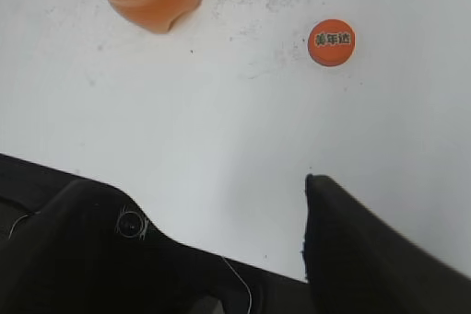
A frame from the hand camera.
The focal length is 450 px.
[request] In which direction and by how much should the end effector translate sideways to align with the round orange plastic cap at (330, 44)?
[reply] 8.6 centimetres to the right
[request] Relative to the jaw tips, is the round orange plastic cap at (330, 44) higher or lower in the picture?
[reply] higher
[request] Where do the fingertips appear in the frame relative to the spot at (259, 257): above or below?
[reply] above
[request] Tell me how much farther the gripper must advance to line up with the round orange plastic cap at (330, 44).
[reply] 18.0 centimetres
